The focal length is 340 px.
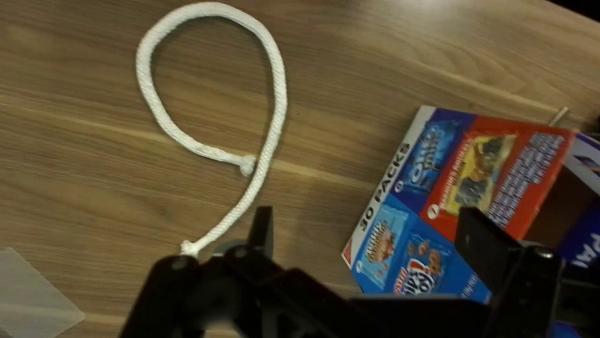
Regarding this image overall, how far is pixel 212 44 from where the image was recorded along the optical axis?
1.290ft

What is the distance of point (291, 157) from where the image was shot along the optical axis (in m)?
0.45

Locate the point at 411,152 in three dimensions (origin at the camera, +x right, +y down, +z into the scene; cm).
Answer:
(13.6, -2.2, 42.6)

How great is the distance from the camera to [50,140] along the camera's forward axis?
0.40 meters

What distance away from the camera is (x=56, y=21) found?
364 millimetres

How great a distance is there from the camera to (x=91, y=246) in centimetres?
44.6

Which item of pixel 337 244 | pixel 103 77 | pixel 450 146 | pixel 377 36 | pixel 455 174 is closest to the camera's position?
pixel 455 174

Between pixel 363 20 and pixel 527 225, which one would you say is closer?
pixel 527 225

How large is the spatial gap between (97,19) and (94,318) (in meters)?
0.39

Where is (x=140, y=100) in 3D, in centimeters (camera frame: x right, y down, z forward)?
(-18.7, -8.2, 40.0)

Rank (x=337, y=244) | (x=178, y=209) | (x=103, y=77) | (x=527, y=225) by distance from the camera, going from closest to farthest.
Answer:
(x=527, y=225) → (x=103, y=77) → (x=178, y=209) → (x=337, y=244)

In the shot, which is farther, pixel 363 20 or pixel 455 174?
pixel 363 20

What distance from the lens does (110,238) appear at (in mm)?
446

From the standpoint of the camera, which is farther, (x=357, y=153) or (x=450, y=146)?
(x=357, y=153)

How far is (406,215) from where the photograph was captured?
1.263ft

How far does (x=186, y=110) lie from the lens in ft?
1.35

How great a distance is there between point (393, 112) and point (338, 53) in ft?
0.35

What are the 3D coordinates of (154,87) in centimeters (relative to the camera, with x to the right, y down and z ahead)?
(-17.0, -9.7, 39.8)

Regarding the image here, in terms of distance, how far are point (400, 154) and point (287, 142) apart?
0.15 metres

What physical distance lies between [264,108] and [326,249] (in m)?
0.22

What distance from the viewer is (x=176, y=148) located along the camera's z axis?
0.42m

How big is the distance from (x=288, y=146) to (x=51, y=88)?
275 mm

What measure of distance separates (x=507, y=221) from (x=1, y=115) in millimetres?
518
